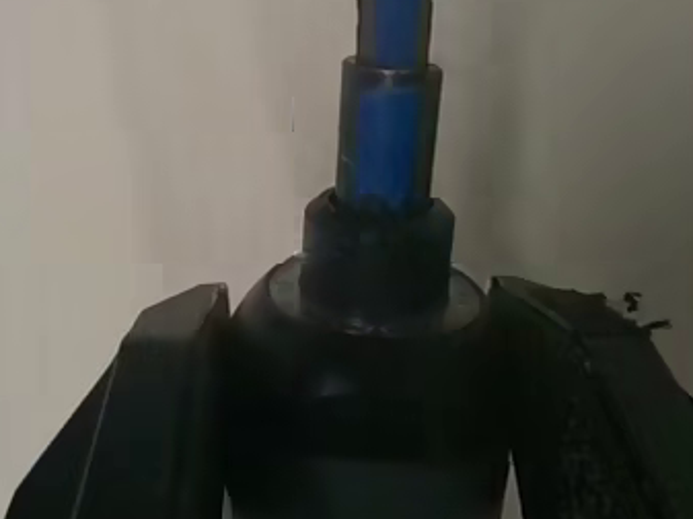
Operator: Distance from camera to pixel [554, 254] minus distance to pixel [570, 503]: what is it?
Robot: about 48 millimeters
Operator: Please compare pixel [130, 375] and pixel [225, 155] and say which is nearer to the camera.
Robot: pixel [130, 375]
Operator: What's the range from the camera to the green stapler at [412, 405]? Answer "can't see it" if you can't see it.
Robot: can't see it
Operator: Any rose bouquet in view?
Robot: no
